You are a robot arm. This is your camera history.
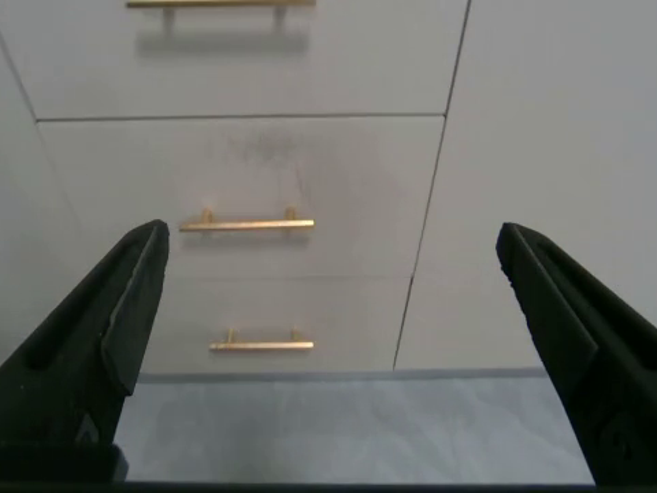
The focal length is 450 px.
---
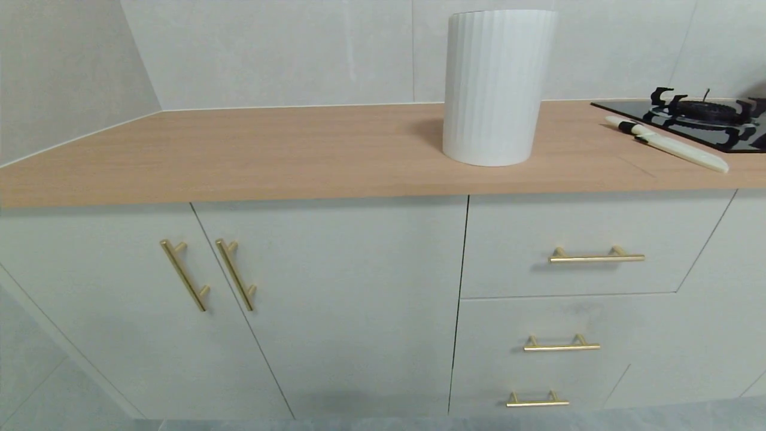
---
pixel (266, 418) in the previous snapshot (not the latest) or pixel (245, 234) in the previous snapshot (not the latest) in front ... Pixel (245, 234) in the previous snapshot (not the latest).
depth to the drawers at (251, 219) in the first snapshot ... 51.2 cm.
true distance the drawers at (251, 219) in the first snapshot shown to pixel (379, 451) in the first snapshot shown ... 46.9 cm.
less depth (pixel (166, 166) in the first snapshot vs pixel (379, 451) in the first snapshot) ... Pixel (166, 166) in the first snapshot.
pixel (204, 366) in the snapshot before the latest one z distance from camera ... 72.4 cm.
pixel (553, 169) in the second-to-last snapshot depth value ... 50.1 cm.
